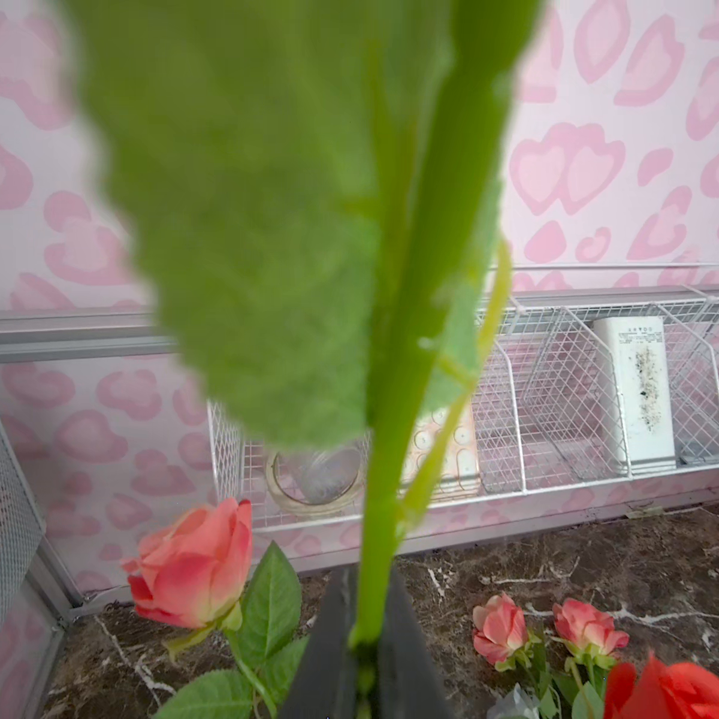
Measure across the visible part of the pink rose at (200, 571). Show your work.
Actual size: about 5.8 cm
Edges: (175, 523), (231, 629)
Apparent size = sqrt((231 - 175)^2 + (629 - 523)^2) = 120 px
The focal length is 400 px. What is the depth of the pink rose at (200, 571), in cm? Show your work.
Distance = focal length * actual size / apparent size = 400 * 5.8 / 120 = 19.3 cm
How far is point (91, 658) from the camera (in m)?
0.485
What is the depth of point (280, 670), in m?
0.210
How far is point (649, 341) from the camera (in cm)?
39.8
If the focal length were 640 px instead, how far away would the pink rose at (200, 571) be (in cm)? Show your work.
Distance = focal length * actual size / apparent size = 640 * 5.8 / 120 = 30.9 cm
